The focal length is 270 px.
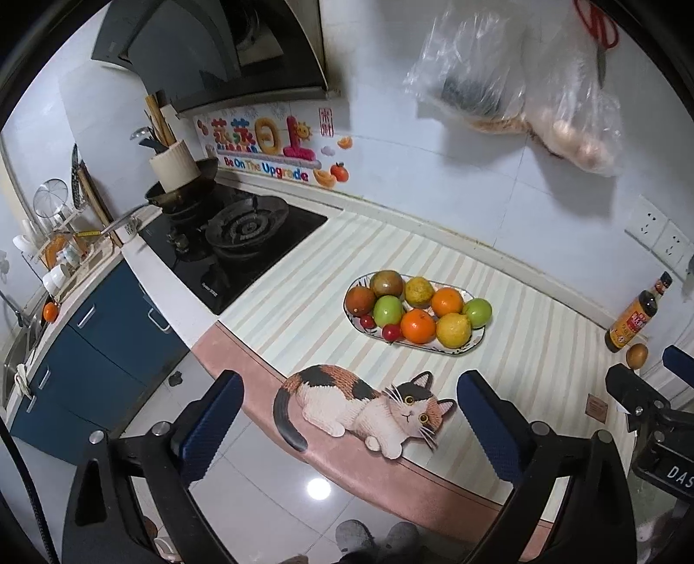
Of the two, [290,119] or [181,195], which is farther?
[181,195]

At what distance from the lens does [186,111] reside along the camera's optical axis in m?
0.697

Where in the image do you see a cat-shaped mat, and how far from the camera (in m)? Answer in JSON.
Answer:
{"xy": [369, 408], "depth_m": 0.408}

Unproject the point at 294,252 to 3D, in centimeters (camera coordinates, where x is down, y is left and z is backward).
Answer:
(-10.5, 13.7, -65.3)

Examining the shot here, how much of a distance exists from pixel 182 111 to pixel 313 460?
120.7cm

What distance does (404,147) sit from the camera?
0.523 m

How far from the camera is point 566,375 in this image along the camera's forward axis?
1.291 ft

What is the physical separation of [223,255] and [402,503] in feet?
2.256

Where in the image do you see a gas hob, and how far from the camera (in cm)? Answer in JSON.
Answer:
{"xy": [243, 234], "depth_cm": 68.7}

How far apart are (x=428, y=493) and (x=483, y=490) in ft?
0.304

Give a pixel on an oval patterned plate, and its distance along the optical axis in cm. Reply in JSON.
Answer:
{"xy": [472, 343], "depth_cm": 44.1}

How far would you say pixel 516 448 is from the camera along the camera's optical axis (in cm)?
6.0

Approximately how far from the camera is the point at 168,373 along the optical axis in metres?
1.244

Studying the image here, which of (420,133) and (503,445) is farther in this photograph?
(420,133)

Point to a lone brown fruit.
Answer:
(636,355)

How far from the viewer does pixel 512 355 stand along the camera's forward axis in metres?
0.441

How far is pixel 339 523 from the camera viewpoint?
2.631 ft

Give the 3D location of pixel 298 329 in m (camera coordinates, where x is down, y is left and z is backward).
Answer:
(0.068, 0.098, -0.513)

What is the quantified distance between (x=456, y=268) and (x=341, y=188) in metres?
0.394

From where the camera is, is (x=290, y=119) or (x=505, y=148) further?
(x=290, y=119)

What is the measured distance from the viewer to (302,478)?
36.76 inches
